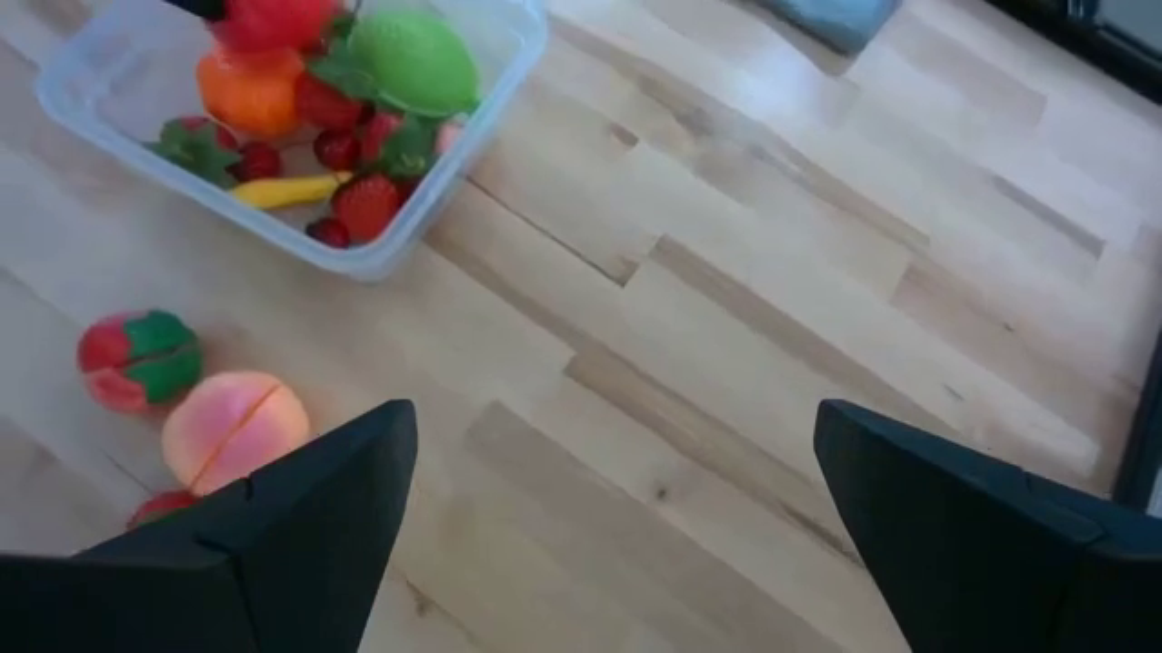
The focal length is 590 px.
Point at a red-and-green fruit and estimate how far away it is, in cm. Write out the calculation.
Pixel: (138, 354)
Opposite edges: (123, 313), (156, 404)
Apparent size = √((156 - 123)² + (404 - 313)²) = 97 px
Physical size ≈ 4.1 cm
Depth = focal length · physical size / apparent size = 590 · 4.1 / 97 = 24.9 cm
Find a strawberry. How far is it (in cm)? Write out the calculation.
Pixel: (365, 200)
Opposite edges: (343, 222), (395, 186)
Apparent size = √((395 - 343)² + (222 - 186)²) = 63 px
Physical size ≈ 3.1 cm
Depth = focal length · physical size / apparent size = 590 · 3.1 / 63 = 29.0 cm
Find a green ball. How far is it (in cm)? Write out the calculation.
Pixel: (409, 48)
Opposite edges: (379, 89), (456, 37)
Apparent size = √((456 - 379)² + (89 - 37)²) = 93 px
Physical size ≈ 4.8 cm
Depth = focal length · physical size / apparent size = 590 · 4.8 / 93 = 30.5 cm
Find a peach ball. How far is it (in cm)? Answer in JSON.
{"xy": [240, 425], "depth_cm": 23.0}
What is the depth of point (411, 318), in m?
0.300
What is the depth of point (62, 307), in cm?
27.7
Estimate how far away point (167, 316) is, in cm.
25.9
